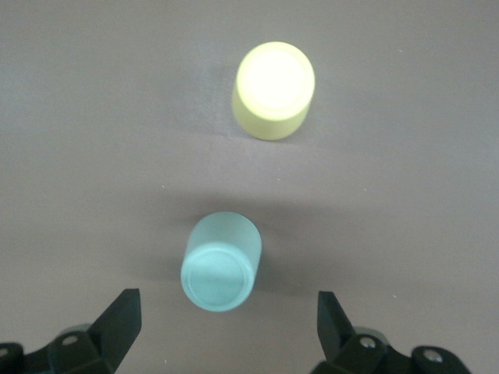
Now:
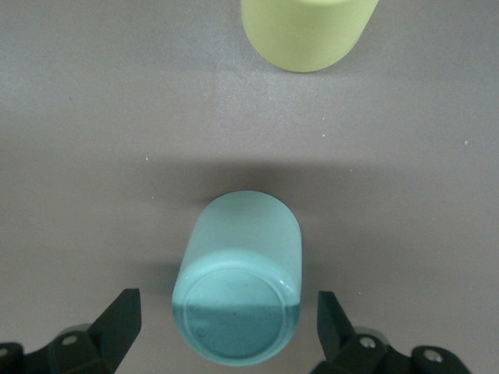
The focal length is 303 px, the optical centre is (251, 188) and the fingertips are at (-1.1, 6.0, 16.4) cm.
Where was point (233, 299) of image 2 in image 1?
[217, 270]
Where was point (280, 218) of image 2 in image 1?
[249, 230]
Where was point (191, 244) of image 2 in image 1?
[191, 241]
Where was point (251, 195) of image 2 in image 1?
[231, 214]
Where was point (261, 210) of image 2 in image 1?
[237, 224]
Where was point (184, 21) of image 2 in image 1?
[196, 103]
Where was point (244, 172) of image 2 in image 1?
[227, 200]
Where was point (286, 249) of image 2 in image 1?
[252, 248]
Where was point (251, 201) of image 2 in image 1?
[231, 217]
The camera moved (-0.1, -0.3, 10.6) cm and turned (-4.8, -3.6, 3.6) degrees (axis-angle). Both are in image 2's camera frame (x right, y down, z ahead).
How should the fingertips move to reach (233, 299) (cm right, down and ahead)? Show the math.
Match in image 1: (217, 270)
Lens distortion: small
Without the rotation = (217, 270) rotated by (4.8, 3.6, -3.6) degrees = (241, 244)
Parallax in y = 244 - 299 = -55 px
Pixels from centre = 244 - 188 = 56 px
Depth = (focal length * move down - pixels from centre * move ahead) / parallax = (303 * (-0.3) - 56 * 10.6) / (-55) = (-90.9 - 593.6) / (-55) = -684.5 / (-55) = 12.4 cm
Right of the camera = (x - centre x) * depth / focal length = (233 - 251) * 12.4 / 303 = -0.7 cm
Down from the camera = (y - centre y) * depth / focal length = (299 - 188) * 12.4 / 303 = 4.5 cm
From the fingertips = (right, down, depth) - fingertips = (-0.7, 4.5, 12.4) - (-1.1, 6.0, 16.4) = (0.4, -1.5, -4.0) cm
Between the fingers? no
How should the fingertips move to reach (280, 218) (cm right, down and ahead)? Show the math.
Match in image 1: (249, 230)
Lens distortion: small
Without the rotation = (249, 230) rotated by (4.8, 3.6, -3.6) degrees = (270, 204)
Parallax in y = 204 - 218 = -14 px
Pixels from centre = 204 - 188 = 16 px
Depth = (focal length * move down - pixels from centre * move ahead) / parallax = (303 * (-0.3) - 16 * 10.6) / (-14) = (-90.9 - 169.6) / (-14) = -260.5 / (-14) = 18.6 cm
Right of the camera = (x - centre x) * depth / focal length = (280 - 251) * 18.6 / 303 = 1.8 cm
Down from the camera = (y - centre y) * depth / focal length = (218 - 188) * 18.6 / 303 = 1.8 cm
From the fingertips = (right, down, depth) - fingertips = (1.8, 1.8, 18.6) - (-1.1, 6.0, 16.4) = (2.9, -4.2, 2.2) cm
Between the fingers? no
